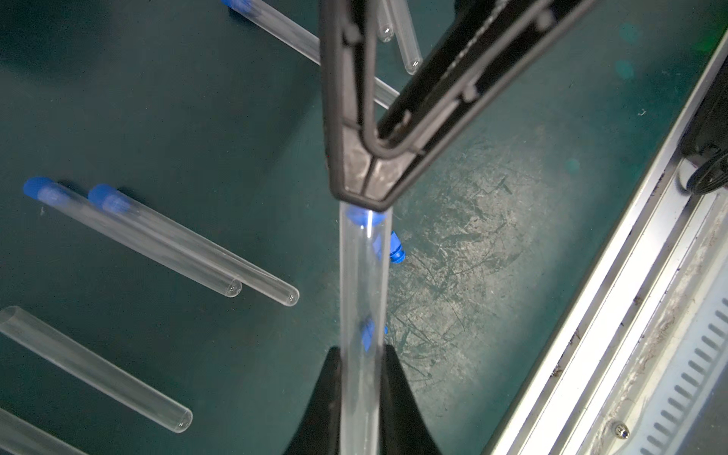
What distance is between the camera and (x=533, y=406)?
0.20 metres

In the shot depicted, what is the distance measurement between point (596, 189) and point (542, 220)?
52 mm

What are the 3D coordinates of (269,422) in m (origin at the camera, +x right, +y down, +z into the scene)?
(-0.068, 0.139, 0.189)

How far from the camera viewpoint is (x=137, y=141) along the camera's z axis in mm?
184

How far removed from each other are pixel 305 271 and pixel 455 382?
0.465ft

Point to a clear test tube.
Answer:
(360, 298)

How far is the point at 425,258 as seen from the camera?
7.72 inches

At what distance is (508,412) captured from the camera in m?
0.20

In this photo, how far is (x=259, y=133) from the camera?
0.19 metres

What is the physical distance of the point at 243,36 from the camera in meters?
0.19

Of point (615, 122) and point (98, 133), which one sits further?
point (615, 122)

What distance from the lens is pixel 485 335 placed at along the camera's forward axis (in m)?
0.20

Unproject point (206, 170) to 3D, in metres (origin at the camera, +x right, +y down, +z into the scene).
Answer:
(-0.113, -0.036, 0.187)

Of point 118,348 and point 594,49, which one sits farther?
point 594,49

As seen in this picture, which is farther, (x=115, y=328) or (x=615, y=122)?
(x=615, y=122)

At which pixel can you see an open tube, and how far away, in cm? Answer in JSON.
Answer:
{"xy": [96, 371], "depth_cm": 18.2}

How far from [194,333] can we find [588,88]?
35.2 cm

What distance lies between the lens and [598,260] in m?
0.20

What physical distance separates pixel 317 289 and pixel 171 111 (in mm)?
162
